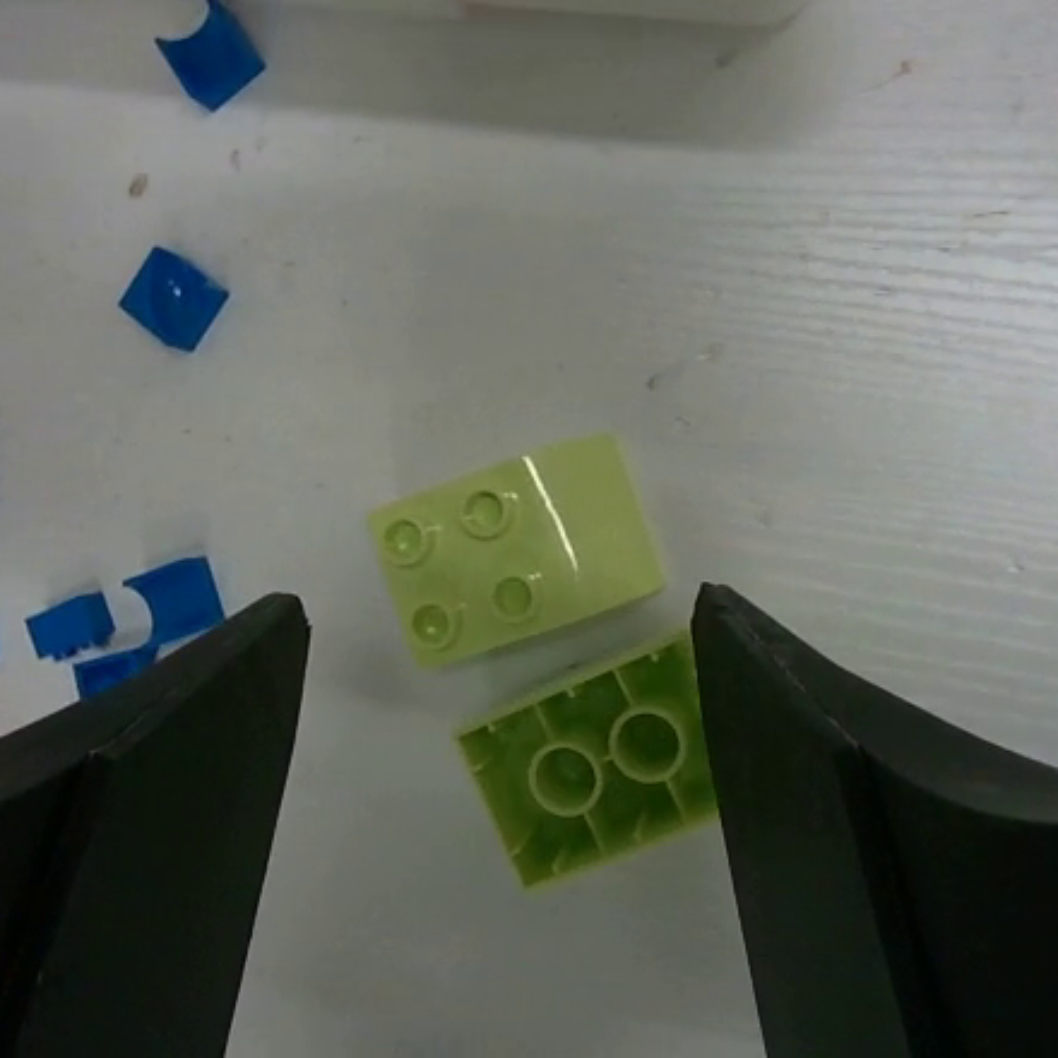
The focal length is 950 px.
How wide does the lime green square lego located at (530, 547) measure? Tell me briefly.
1.2 inches, roughly.
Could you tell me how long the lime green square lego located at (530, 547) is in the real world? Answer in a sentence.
It's 2.0 inches long.
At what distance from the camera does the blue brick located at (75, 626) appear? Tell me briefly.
Close to 8.2 inches.
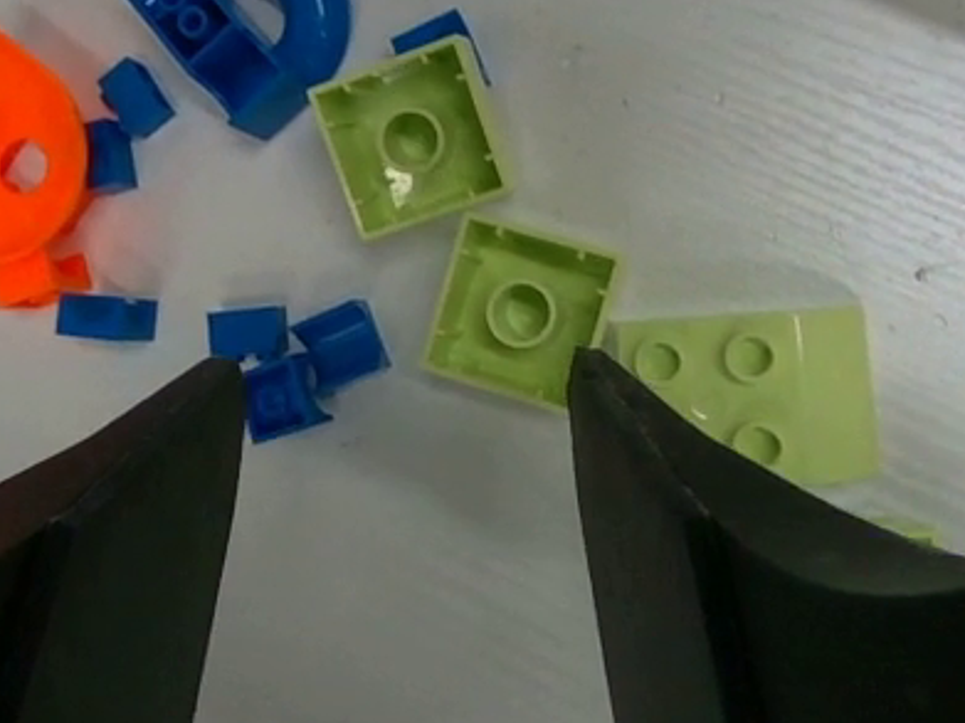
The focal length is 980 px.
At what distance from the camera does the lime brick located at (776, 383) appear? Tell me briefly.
Close to 6.8 inches.
